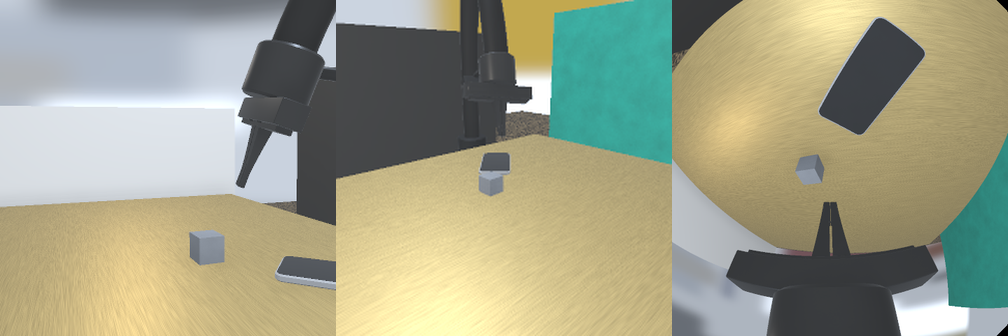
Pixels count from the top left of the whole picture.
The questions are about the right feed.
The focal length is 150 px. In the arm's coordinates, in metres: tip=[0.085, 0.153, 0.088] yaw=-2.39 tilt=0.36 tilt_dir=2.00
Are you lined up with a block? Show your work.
Block: at (810, 169)
Where the gripper would land: (836, 149)
Gap right in the picture ≈ -0.036 m
Gap up in the picture ≈ -0.015 m
Picture right, in the arm's axes = (cos(yaw), sin(yaw)) = (cos(-2.39), sin(-2.39)) = (-0.731, -0.683)
Picture up, in the arm's axes = (-sin(yaw), cos(yaw)) = (0.683, -0.731)
Move = gap right × picture right + gap up × picture up = -0.036 × (-0.731, -0.683) + (-0.015) × (0.683, -0.731) = (0.016, 0.036) m
Goal = tip + move = (0.085, 0.153) + (0.016, 0.036) = (0.101, 0.189) m
Length of the move = √(0.016² + 0.036²) = 0.039 m
Lined up (within 0.02 m)? 0.039 ≥ 0.02, so no
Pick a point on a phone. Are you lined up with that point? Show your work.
Phone: at (871, 76)
Where the gripper would land: (836, 149)
Gap right in the picture ≈ 0.039 m
Gap up in the picture ≈ 0.114 m
Picture right, in the arm's axes = (cos(yaw), sin(yaw)) = (cos(-2.39), sin(-2.39)) = (-0.731, -0.683)
Picture up, in the arm's axes = (-sin(yaw), cos(yaw)) = (0.683, -0.731)
Move = gap right × picture right + gap up × picture up = 0.039 × (-0.731, -0.683) + 0.114 × (0.683, -0.731) = (0.049, -0.110) m
Goal = tip + move = (0.085, 0.153) + (0.049, -0.110) = (0.134, 0.043) m
Length of the move = √(0.049² + (-0.110)²) = 0.120 m
Lined up (within 0.02 m)? 0.120 ≥ 0.02, so no
